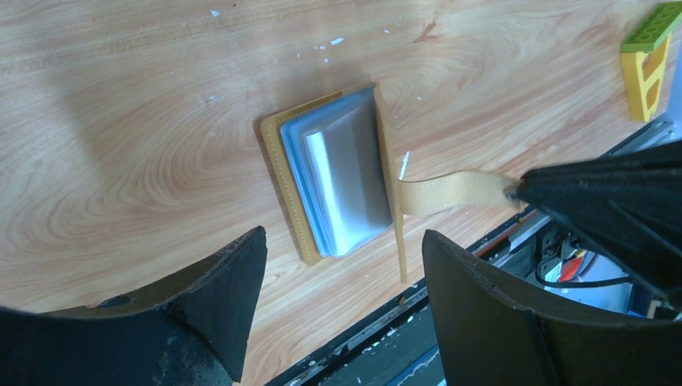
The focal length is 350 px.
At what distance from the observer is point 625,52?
1.332ft

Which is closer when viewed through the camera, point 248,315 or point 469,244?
point 248,315

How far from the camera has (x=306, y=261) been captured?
0.240 m

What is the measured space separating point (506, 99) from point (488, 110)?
0.025m

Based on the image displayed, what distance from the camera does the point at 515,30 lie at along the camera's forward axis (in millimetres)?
293

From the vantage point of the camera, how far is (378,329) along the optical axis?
31.4cm

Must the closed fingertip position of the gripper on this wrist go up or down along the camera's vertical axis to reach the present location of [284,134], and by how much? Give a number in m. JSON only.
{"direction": "up", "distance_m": 0.052}

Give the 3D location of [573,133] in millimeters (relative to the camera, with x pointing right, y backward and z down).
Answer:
(264, -401, -74)

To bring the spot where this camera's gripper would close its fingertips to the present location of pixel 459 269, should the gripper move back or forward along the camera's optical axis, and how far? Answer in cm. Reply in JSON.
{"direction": "back", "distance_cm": 4.7}

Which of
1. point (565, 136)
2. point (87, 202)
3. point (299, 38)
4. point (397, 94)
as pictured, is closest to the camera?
point (87, 202)

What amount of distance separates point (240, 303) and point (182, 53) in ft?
0.407

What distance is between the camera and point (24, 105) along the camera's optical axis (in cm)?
14.0

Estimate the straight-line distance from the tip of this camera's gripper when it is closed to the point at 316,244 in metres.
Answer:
0.088

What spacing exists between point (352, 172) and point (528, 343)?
6.47 inches

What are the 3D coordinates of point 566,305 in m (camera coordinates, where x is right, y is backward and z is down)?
(0.048, -0.076, 0.024)

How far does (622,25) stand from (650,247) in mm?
364

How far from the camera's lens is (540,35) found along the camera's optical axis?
31.5 cm

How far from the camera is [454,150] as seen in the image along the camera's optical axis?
0.293 metres

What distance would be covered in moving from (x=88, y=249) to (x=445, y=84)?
0.249m

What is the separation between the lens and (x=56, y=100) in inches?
5.69

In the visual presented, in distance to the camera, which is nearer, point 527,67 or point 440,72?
point 440,72

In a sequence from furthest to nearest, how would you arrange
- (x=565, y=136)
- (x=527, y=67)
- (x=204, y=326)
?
(x=565, y=136)
(x=527, y=67)
(x=204, y=326)

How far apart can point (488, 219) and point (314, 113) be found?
0.232 metres

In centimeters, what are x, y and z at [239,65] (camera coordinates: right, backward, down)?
(-5.6, -18.1, -6.8)

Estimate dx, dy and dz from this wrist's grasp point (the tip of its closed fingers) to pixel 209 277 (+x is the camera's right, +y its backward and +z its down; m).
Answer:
(-0.035, 0.058, 0.004)

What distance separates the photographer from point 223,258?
106 mm

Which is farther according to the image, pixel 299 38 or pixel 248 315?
pixel 299 38
